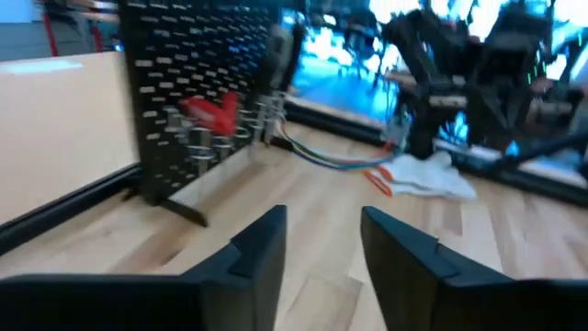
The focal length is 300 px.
farther object (the white glove near column 431, row 176 | the spot at pixel column 240, row 67) - The white glove near column 431, row 176.
depth reading for the spot at pixel column 415, row 199 - 0.495 m.
the spot at pixel column 415, row 199 ↔ the white glove near column 431, row 176 distance - 0.076 m.
estimated depth of the spot at pixel column 264, row 132 - 0.509 m.
the spot at pixel column 353, row 155 range from camera - 0.605 m.
farther from lens, the spot at pixel column 117, row 104 or the spot at pixel column 294, row 149 - The spot at pixel column 117, row 104.
the spot at pixel column 299, row 147 distance from lens - 0.597 m.
the spot at pixel column 299, row 147 to the spot at pixel column 240, row 67 straight line - 0.236 m.
